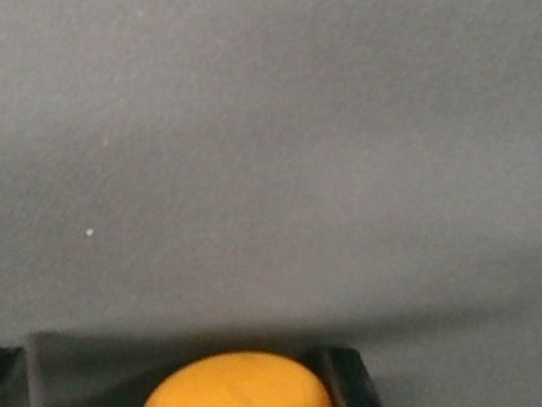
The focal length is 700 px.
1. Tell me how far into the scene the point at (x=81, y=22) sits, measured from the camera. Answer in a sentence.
That's 0.134 meters.
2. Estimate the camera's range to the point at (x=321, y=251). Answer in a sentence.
The depth is 0.151 meters.
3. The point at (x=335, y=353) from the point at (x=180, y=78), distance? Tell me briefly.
Approximately 0.067 meters.
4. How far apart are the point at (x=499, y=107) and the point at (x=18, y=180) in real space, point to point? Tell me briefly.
Straight line: 0.100 meters.
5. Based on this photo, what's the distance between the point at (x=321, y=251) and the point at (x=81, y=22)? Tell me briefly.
roughly 0.069 meters
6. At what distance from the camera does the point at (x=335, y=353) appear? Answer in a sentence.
Its depth is about 0.155 meters.
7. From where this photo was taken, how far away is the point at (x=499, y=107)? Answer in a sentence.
It's 0.142 meters away.
